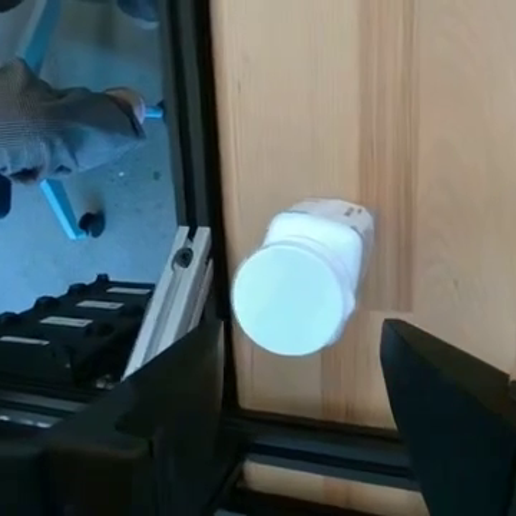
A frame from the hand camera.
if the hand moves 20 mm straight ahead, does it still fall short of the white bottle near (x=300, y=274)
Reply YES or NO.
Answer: YES
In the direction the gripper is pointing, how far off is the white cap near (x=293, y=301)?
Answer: ~1.7 in
